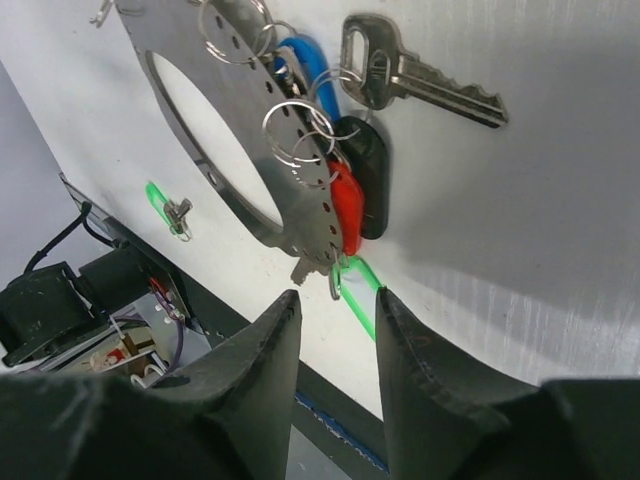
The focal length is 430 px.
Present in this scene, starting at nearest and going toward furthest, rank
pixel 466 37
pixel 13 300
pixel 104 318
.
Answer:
1. pixel 466 37
2. pixel 13 300
3. pixel 104 318

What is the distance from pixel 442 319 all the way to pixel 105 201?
47.1 cm

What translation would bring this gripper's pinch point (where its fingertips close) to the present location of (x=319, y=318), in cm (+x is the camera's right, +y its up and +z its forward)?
(-0.6, -2.3, 8.4)

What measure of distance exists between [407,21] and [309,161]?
0.056 meters

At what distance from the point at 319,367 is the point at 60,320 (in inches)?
11.97

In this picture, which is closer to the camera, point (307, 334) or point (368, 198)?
point (368, 198)

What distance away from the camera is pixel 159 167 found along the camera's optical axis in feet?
1.006

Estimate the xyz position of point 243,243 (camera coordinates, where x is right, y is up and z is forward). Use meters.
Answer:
(-0.045, -0.002, 0.261)

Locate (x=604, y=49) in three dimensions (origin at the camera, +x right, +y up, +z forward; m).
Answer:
(0.053, 0.036, 0.078)

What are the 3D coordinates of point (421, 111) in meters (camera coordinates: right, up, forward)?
(0.028, 0.035, 0.117)

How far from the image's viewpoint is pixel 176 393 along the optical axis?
0.202 ft

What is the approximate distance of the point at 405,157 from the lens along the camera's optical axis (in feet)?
0.425

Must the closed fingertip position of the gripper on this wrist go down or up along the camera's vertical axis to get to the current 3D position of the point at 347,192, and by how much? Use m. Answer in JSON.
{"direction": "up", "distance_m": 0.035}

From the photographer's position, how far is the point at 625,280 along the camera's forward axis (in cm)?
9.6

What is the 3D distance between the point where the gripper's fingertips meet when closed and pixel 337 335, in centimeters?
8.4

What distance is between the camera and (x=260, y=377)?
7.5 cm

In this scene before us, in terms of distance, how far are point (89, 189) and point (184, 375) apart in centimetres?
55.8

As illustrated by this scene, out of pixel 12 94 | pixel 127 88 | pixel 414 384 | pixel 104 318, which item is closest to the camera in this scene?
pixel 414 384

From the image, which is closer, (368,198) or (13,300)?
(368,198)

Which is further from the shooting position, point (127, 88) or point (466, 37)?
point (127, 88)

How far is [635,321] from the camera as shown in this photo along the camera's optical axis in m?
0.099

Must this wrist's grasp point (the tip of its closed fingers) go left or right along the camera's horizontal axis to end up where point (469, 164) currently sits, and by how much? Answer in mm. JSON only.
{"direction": "right", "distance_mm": 34}

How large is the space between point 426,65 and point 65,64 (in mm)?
354

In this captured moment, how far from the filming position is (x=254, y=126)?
170 mm

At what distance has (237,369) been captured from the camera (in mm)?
79

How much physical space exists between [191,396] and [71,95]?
1.361 feet

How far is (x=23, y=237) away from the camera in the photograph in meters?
0.713
